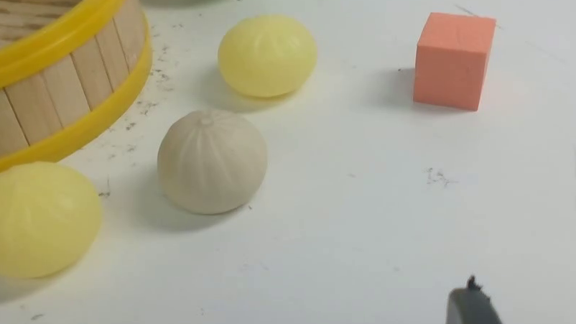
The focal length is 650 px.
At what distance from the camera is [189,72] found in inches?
15.48

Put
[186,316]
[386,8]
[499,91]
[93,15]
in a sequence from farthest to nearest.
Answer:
[386,8] → [499,91] → [93,15] → [186,316]

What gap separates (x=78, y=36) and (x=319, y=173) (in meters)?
0.136

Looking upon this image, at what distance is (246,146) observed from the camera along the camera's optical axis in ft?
0.964

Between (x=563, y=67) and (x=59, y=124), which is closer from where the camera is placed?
(x=59, y=124)

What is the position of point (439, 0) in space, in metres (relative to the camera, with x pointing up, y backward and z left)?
(0.106, -0.430, -0.099)

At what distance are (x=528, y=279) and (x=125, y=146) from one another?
0.689 feet

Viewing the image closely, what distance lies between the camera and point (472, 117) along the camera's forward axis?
1.125 feet

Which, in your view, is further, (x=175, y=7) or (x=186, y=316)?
(x=175, y=7)

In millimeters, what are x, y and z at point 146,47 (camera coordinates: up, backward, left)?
(68, -390, 84)

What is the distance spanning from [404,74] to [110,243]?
0.189 metres

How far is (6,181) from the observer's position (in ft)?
0.904

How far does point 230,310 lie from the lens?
0.873 ft

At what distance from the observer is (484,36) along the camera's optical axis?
0.334 meters

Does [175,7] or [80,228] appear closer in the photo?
[80,228]

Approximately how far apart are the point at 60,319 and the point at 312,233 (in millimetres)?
113

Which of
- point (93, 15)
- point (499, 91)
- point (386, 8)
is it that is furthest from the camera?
point (386, 8)

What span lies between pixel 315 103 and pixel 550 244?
0.144 m

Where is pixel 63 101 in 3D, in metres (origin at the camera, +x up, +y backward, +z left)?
(0.030, -0.331, 0.113)

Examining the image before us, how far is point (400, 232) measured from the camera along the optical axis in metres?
0.290

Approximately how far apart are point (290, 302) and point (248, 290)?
1.9cm

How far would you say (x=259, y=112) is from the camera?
36.0 cm

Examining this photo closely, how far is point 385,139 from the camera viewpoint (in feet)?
1.102
